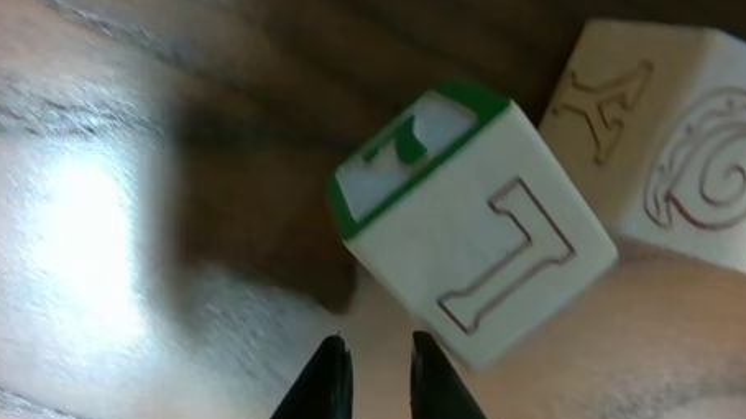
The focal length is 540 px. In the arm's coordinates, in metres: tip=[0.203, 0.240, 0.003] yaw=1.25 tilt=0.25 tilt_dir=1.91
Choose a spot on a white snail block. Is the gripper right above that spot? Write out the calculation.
White snail block: at (690, 127)
Spot straight below the gripper: (353, 332)
Gap right in the picture: about 0.042 m
Gap up in the picture: about 0.047 m
Picture right, in the arm's axes = (cos(yaw), sin(yaw)) = (cos(1.25), sin(1.25)) = (0.315, 0.949)
Picture up, in the arm's axes = (-sin(yaw), cos(yaw)) = (-0.949, 0.315)
Move = gap right * picture right + gap up * picture up = 0.042 * (0.315, 0.949) + 0.047 * (-0.949, 0.315) = (-0.031, 0.055) m
New position = tip + move = (0.203, 0.240) + (-0.031, 0.055) = (0.172, 0.295) m
Distance to move = sqrt((-0.031)^2 + 0.055^2) = 0.063 m
Lined up (within 0.02 m)? 0.063 >= 0.02, so no
